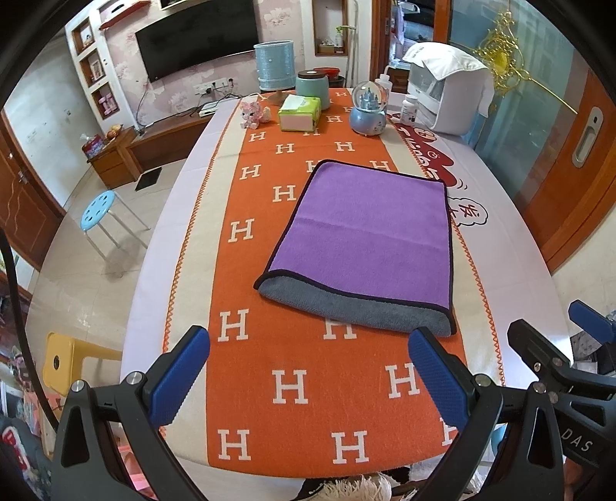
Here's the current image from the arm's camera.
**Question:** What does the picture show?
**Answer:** Two black gripper arms with blue pads reach over a table with an orange H-patterned cover and a purple cloth, in a home with a TV on the wall.

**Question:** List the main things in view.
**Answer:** A purple cloth, an orange patterned table cover, a tissue box, canisters, bottles, a white appliance, a TV, stools and gripper arms.

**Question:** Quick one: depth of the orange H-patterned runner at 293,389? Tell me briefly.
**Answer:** The orange H-patterned runner at 293,389 sits 10.7 in from the camera.

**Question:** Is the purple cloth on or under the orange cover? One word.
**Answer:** On

